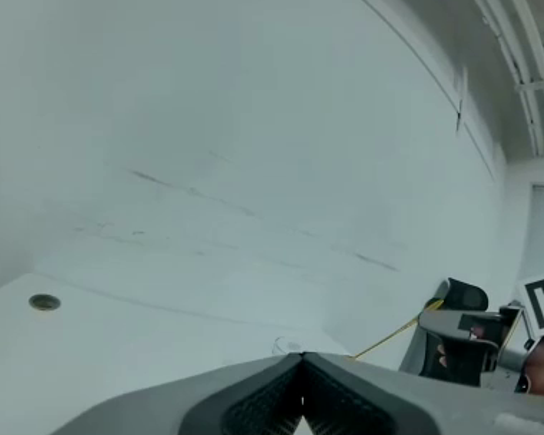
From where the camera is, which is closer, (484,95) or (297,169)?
(297,169)

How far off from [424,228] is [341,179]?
57.6 centimetres

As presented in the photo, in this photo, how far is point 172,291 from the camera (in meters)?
0.532

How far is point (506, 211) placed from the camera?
1458 mm

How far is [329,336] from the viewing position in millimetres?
665

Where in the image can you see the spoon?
(384, 341)

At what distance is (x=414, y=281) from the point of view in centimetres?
90.3

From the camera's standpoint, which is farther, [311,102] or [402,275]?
[402,275]

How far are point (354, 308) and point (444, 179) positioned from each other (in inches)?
34.61

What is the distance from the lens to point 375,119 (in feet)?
2.506

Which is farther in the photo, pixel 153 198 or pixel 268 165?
pixel 268 165

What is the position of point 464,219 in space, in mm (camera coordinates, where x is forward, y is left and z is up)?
(1085, -1246, 26)

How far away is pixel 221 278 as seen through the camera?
57.8 cm

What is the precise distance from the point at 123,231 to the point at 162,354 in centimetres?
30.4

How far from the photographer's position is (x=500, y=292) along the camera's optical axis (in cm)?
120.9

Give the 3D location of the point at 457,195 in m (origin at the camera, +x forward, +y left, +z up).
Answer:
(1.032, -1.108, 0.173)

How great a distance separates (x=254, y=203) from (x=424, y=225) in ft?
2.792

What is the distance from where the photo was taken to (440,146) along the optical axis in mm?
946
